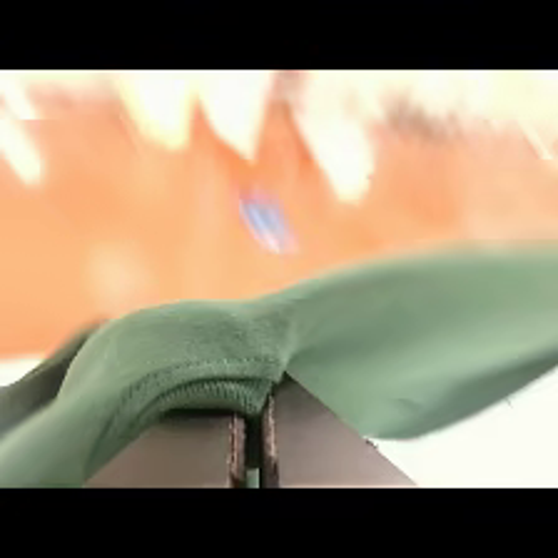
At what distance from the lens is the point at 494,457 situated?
93.1 centimetres

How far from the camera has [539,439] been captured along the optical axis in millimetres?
986

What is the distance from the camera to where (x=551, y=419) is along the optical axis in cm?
103.4
